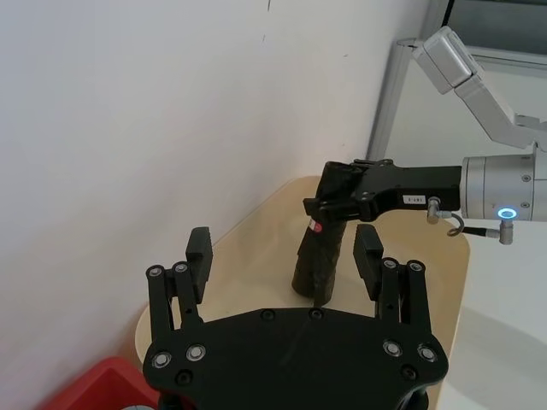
> Between the garbage bag at pixel [320, 256] and pixel [79, 138], which is further from where the shot was taken? Answer in a sentence.
When pixel [79, 138] and the garbage bag at pixel [320, 256] are compared by camera distance, the farther is the garbage bag at pixel [320, 256].
> Between pixel [245, 65] and pixel [179, 48], which is further from where the shot was taken? Answer in a sentence.
When pixel [179, 48] and pixel [245, 65] are compared by camera distance, the farther is pixel [245, 65].
> Between pixel [399, 196] and pixel [211, 39], which is further from where the shot was taken? Answer in a sentence.
When pixel [211, 39] and pixel [399, 196] are compared by camera distance, the farther is pixel [399, 196].
> Between pixel [228, 314] and pixel [141, 339], which is further from where the shot was taken? Answer in a sentence.
When pixel [141, 339] and pixel [228, 314] are compared by camera distance, the farther is pixel [228, 314].
> Distance, pixel [211, 39] to the garbage bag at pixel [320, 256]? Answer in a sentence.
The estimated distance from the garbage bag at pixel [320, 256] to pixel [211, 39] is 25.7 cm.
